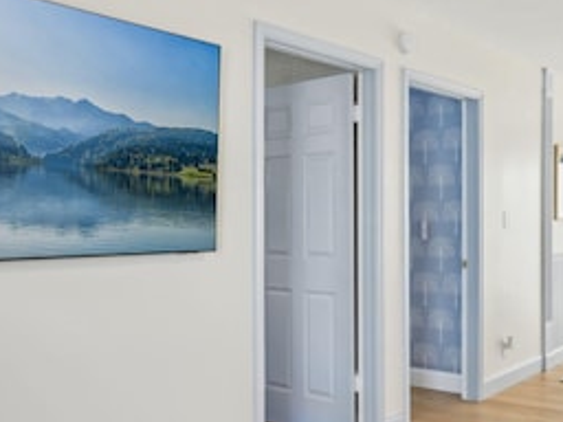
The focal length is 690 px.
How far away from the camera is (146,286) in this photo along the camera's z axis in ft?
9.02

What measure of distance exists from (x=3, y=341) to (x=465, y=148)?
3.15m

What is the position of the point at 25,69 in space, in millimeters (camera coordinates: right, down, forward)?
(-787, -450, 2398)

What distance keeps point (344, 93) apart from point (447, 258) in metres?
1.56

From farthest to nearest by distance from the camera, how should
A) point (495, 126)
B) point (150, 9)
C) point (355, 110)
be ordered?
point (495, 126), point (355, 110), point (150, 9)

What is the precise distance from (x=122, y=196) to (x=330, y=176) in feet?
4.96

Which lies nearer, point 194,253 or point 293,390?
point 194,253

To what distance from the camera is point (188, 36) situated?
2862 mm

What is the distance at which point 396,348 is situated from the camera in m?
3.89

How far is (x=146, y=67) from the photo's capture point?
2704 millimetres

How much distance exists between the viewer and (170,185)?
2.77m

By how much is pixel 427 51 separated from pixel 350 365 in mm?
1910

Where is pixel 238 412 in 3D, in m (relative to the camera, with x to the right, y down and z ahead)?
(-0.17, 0.87, 3.06)

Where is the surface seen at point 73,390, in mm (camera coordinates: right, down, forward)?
(-693, 622, 2551)

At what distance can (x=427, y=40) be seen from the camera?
13.3 ft

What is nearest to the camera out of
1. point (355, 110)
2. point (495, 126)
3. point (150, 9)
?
point (150, 9)

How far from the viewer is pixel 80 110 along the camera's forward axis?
2.53m

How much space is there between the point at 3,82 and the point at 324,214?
1.96 meters

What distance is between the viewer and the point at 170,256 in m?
2.82

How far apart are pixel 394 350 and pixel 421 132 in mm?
1739

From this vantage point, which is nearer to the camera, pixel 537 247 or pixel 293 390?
pixel 293 390

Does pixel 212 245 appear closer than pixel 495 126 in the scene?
Yes

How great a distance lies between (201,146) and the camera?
2.87 m
